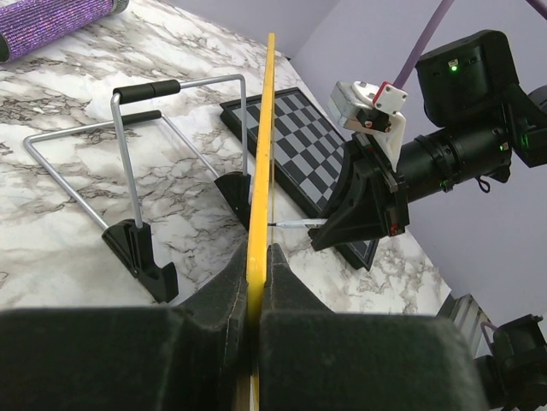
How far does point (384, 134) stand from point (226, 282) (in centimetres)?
22.5

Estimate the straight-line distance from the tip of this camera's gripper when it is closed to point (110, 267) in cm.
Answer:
16.4

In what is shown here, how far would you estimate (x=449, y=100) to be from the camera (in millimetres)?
293

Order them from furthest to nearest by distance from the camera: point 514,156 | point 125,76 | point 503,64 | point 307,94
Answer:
point 307,94, point 514,156, point 125,76, point 503,64

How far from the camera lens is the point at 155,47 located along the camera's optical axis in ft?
1.583

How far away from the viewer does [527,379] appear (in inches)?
15.31

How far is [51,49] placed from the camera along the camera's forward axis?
0.346m

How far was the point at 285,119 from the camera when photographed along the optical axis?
588 millimetres

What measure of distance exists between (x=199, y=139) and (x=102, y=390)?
0.416 meters

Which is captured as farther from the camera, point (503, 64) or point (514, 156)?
point (514, 156)

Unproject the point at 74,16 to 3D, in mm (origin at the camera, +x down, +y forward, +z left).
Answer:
(-207, 356, 217)

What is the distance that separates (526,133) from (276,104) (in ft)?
1.318

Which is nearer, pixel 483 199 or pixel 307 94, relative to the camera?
pixel 483 199

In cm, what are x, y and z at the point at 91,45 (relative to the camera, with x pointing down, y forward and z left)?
(-19.3, 39.1, 21.8)

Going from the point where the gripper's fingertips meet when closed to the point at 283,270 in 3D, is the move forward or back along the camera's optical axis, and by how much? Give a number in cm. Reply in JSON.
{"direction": "back", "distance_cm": 3.7}

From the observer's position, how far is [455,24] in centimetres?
68.3

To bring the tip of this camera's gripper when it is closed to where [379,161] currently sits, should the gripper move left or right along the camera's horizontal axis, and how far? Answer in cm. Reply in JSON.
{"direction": "right", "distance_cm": 10.1}

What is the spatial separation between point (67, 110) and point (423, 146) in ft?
1.112

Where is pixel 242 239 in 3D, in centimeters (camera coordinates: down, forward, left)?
(3.3, 37.2, 3.7)

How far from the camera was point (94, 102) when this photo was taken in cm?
34.3

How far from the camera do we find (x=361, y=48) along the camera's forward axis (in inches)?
31.77

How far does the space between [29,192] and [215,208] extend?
17.2 cm

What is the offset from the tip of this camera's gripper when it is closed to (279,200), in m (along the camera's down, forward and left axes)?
(-0.031, 0.317, -0.012)

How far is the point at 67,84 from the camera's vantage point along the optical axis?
33.4cm

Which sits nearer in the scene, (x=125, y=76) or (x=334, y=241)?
(x=334, y=241)

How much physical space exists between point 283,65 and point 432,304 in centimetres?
63.6

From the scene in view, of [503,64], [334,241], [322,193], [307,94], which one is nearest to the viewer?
[503,64]
